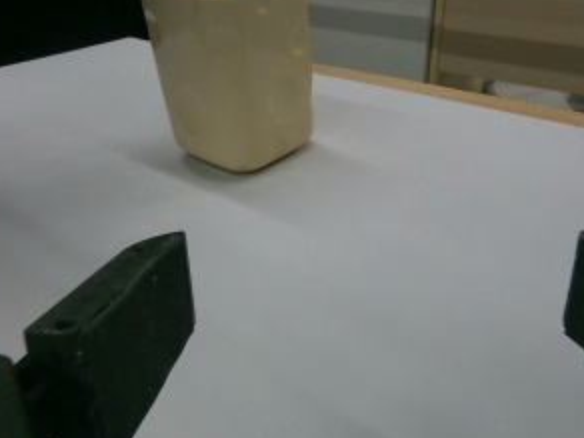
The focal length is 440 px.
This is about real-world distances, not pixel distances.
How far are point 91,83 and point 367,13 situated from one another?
121.8cm

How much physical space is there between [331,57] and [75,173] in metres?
1.496

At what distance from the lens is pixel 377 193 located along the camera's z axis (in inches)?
10.55

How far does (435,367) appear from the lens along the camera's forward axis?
0.162 meters

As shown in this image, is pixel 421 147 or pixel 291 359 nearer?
pixel 291 359

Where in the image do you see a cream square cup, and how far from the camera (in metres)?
(231, 75), 0.254 metres

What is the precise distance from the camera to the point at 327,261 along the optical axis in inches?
8.63

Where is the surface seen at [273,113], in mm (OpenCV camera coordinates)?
(-11, -67, 281)

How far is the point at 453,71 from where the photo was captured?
1.417m

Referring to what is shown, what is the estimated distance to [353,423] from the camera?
0.483 ft

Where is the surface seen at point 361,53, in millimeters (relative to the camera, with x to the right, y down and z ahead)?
(253, -602, 1561)

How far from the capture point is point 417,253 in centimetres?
21.8

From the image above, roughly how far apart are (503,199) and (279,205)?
0.136 metres

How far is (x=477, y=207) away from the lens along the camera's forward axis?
0.247 meters

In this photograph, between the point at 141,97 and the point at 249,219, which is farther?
the point at 141,97

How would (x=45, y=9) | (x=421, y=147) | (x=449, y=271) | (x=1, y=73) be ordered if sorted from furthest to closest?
(x=45, y=9)
(x=1, y=73)
(x=421, y=147)
(x=449, y=271)

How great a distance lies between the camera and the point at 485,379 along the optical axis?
0.155 meters

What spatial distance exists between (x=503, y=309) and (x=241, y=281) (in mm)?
121
